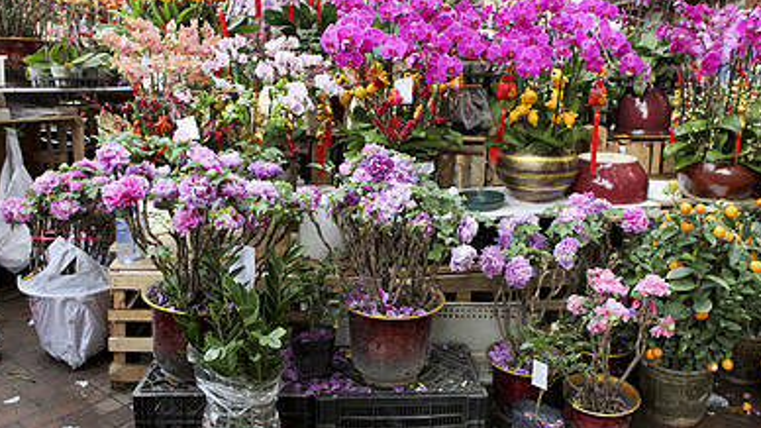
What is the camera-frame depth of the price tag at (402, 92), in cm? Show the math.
Edge pixels: (405, 77), (404, 104)
Real size parallel to the image plane ≈ 12.6 cm
Size in the image = √((405 - 404)² + (104 - 77)²) = 27 px
Focal length ≈ 630 px
Distance from the camera = focal length × real size / size in the image = 630 × 12.6 / 27 = 294.0 cm
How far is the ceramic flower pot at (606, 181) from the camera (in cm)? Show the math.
Edge pixels: (572, 184), (648, 184)
Real size parallel to the image plane ≈ 38.9 cm
Size in the image = 648 - 572 = 76 px
Distance from the camera = focal length × real size / size in the image = 630 × 38.9 / 76 = 322.5 cm
